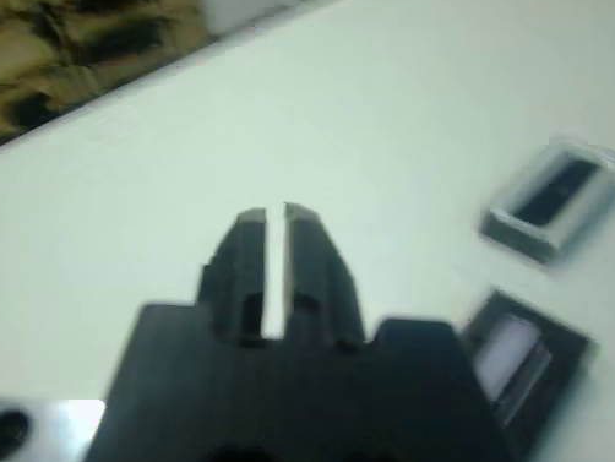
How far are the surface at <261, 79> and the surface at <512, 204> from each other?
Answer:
0.363 m
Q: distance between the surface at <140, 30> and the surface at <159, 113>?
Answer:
1.990 m
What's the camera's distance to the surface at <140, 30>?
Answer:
2.026 m
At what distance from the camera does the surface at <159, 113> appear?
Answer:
0.475 m
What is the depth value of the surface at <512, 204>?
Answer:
0.258 m
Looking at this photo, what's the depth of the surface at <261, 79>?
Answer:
0.495 m
